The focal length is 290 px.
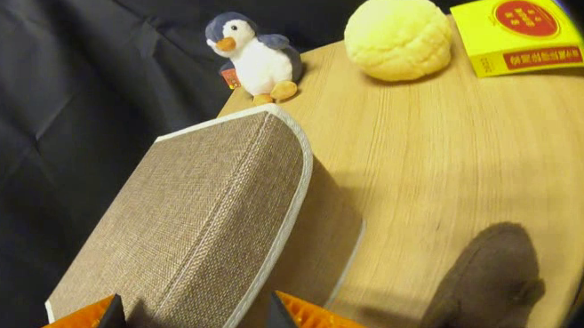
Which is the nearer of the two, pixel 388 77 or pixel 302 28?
pixel 388 77

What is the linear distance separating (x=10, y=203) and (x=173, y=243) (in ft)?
2.602

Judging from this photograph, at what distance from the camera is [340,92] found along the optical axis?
465 millimetres

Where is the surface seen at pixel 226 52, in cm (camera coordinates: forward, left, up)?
(49.1, 10.6, 23.7)

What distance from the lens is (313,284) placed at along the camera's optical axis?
21.1cm

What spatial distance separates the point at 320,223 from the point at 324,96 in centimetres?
32.7

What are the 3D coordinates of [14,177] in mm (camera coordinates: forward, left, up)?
(537, 752, -30)

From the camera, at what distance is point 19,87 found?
557 millimetres

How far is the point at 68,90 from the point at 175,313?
0.884 metres

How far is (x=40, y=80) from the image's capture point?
1.979 ft

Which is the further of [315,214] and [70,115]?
[70,115]

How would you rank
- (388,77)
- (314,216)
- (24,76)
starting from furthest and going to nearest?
(24,76) > (388,77) > (314,216)

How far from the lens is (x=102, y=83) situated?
0.752 meters

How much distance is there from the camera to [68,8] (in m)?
0.646

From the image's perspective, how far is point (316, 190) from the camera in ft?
0.693

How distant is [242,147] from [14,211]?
0.819m

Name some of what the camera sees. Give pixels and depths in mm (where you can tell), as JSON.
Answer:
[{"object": "fabric storage box", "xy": [195, 241], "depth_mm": 135}, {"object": "shoe", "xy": [484, 295]}, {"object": "wooden table", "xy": [461, 162]}]

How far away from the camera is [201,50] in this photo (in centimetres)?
88.9
